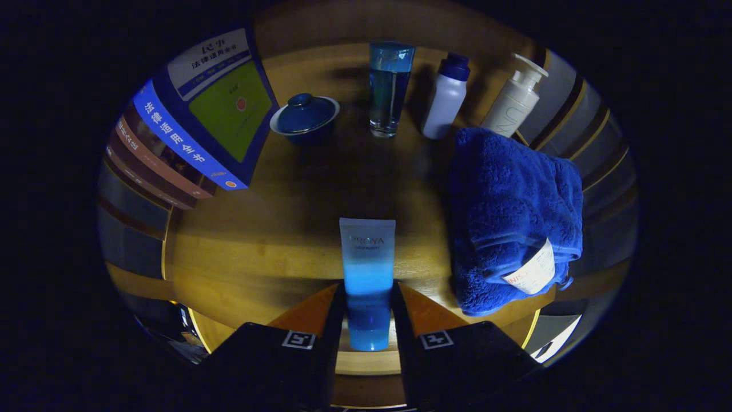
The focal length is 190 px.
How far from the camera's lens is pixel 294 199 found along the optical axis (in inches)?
7.07

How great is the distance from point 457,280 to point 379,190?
0.121 metres

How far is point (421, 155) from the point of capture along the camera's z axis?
20.2 cm

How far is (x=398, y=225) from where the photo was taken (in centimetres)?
17.0

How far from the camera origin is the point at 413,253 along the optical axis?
161 millimetres

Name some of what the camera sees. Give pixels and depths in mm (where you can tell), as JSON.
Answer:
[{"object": "clear blue bottle", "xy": [390, 89]}, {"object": "blue cap", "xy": [455, 67]}, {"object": "wooden countertop", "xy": [257, 252], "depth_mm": 157}, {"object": "blue lidded cup", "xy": [305, 117], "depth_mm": 156}, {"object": "folded blue towel", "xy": [514, 212], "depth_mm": 93}, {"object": "pale blue squeeze tube", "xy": [367, 269], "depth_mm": 129}]

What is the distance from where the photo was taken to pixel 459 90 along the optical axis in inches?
4.85

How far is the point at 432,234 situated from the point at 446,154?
0.377ft

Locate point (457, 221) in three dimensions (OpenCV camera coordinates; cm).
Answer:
(7.5, 0.8, 15.0)

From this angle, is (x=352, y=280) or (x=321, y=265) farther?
(x=321, y=265)

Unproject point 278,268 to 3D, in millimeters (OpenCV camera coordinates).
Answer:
(-85, 58, 153)

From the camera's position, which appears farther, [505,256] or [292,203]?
[292,203]

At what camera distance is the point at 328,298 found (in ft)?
0.372

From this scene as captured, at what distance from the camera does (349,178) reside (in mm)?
189

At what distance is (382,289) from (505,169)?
0.131 metres

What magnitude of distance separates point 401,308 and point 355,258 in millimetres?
52

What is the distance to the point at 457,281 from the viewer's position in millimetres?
136

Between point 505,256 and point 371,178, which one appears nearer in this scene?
point 505,256
